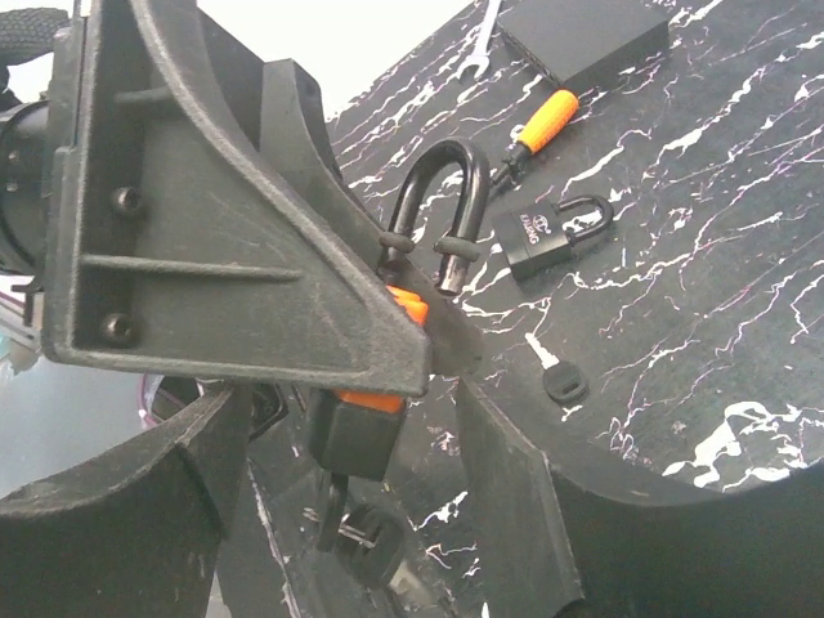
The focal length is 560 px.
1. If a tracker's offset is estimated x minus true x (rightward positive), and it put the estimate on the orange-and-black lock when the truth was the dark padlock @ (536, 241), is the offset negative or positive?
Negative.
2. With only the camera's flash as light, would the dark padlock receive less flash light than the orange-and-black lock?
Yes.
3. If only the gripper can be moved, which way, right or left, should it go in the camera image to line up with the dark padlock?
Right.
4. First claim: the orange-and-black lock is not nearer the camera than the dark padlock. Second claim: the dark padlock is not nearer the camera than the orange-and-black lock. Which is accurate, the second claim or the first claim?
The second claim.
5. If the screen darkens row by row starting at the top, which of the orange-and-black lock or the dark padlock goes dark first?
The dark padlock.
